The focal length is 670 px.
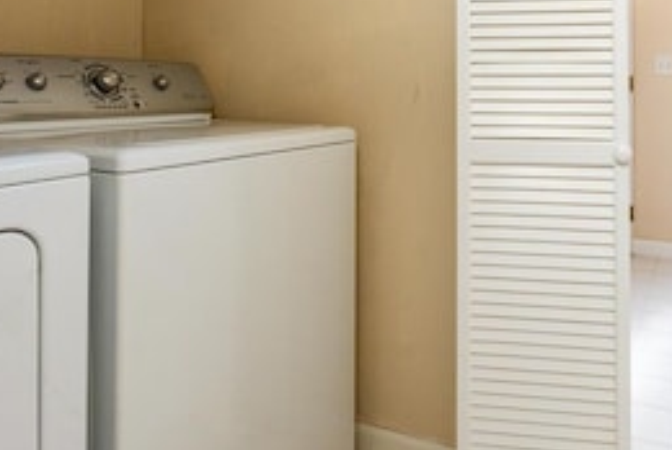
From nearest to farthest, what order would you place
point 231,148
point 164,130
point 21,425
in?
point 21,425
point 231,148
point 164,130

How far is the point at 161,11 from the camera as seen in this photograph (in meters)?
2.13

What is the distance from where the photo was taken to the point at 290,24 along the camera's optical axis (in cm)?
190

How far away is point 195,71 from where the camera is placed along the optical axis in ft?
6.42

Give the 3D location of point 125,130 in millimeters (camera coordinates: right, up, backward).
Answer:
(-495, 231, -1574)

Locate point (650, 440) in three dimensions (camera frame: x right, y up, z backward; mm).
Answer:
(939, -628, -2064)

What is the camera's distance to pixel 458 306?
158 cm

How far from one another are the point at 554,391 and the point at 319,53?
1.07 meters

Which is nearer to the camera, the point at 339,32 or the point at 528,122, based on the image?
the point at 528,122

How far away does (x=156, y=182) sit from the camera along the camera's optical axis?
1165 mm

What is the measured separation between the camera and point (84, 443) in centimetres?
112

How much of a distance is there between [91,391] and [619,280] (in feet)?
3.57

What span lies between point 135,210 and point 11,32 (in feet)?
3.24

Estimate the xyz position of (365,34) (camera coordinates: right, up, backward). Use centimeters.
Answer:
(8, 53, -180)

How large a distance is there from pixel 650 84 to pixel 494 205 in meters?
3.07

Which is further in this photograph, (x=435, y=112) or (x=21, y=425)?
(x=435, y=112)

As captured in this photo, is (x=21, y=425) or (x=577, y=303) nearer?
(x=21, y=425)

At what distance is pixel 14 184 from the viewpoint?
0.96 meters

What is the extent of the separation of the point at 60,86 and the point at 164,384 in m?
0.75

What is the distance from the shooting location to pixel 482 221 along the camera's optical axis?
1.53m

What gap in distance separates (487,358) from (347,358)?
0.42 metres

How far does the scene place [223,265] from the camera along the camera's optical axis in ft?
4.40

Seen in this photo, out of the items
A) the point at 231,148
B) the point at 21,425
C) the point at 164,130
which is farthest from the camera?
the point at 164,130
